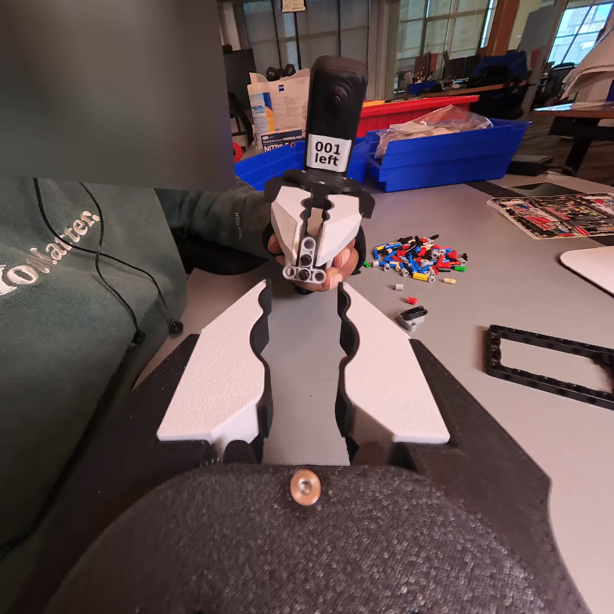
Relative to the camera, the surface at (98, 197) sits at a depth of 226 millimeters.
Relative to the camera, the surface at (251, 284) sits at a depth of 351 millimeters.
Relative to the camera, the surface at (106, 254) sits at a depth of 221 millimeters.
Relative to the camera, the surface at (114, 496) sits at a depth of 51 millimeters.
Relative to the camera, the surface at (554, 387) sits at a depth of 185 millimeters.
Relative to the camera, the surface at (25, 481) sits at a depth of 150 millimeters.
